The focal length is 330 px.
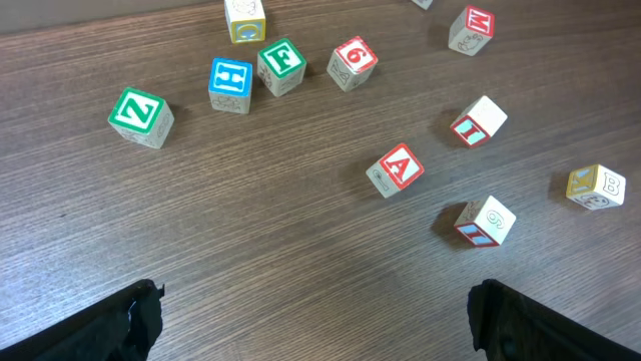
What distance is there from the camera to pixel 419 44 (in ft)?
1.082

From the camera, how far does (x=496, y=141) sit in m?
0.317

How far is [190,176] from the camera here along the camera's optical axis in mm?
251

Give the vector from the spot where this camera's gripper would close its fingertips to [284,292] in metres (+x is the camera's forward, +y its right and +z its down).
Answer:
(0.148, -0.027, 0.050)

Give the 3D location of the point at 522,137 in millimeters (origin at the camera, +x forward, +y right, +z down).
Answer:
(325, 202, -43)

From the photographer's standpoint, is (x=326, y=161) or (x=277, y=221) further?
(x=326, y=161)

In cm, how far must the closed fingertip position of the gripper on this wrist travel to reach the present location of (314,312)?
16.2

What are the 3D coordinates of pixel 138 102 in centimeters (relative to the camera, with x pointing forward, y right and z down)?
(22.7, -12.9, -5.5)

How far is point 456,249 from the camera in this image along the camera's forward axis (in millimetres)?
279

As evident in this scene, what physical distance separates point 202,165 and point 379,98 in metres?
0.168

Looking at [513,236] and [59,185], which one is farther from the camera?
[513,236]

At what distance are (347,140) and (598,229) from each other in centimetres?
26.4

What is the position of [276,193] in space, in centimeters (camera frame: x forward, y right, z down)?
(26.1, -3.6, 1.0)

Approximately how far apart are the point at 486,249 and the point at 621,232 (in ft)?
0.516

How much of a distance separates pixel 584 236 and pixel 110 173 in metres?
0.419

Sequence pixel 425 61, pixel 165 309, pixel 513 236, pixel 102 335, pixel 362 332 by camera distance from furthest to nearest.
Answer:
pixel 425 61
pixel 513 236
pixel 362 332
pixel 165 309
pixel 102 335

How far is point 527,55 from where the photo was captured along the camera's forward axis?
35.7 centimetres

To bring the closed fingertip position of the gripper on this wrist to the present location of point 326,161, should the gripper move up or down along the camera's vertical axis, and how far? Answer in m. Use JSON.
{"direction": "up", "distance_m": 0.050}

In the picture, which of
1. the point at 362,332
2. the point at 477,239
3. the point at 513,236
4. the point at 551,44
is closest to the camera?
the point at 362,332

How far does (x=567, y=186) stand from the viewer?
32.0cm

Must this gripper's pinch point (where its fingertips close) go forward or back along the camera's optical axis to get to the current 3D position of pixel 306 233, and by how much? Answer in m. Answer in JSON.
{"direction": "forward", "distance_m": 0.163}

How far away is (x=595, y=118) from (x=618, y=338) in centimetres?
22.1

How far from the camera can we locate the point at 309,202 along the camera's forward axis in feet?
0.868

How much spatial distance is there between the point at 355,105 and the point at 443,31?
0.140m

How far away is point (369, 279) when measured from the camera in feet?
0.846

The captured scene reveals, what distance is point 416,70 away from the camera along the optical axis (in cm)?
32.0
